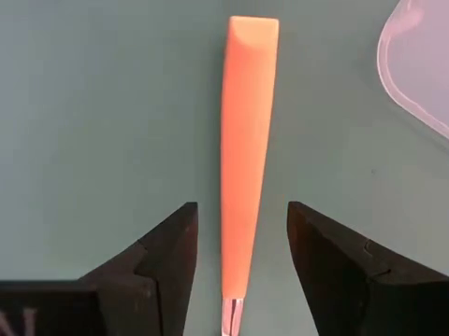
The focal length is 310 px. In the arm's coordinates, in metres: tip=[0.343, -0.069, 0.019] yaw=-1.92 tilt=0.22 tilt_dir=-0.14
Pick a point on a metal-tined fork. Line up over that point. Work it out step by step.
Metal-tined fork: pixel (245, 140)
Spot straight below the gripper: (247, 202)
Error right in the picture ≈ -0.002 m
Error up in the picture ≈ 0.026 m
Picture right, in the arm's axes = (cos(yaw), sin(yaw)) = (cos(-1.92), sin(-1.92)) = (-0.342, -0.940)
Picture up, in the arm's axes = (-sin(yaw), cos(yaw)) = (0.940, -0.342)
Move = error right · picture right + error up · picture up = -0.002 · (-0.342, -0.940) + 0.026 · (0.940, -0.342) = (0.025, -0.007) m
Goal = tip + move = (0.343, -0.069) + (0.025, -0.007) = (0.368, -0.076) m
Distance to move = √(0.025² + (-0.007)²) = 0.026 m
Lined up before moving (within 0.02 m)? 0.026 ≥ 0.02, so no
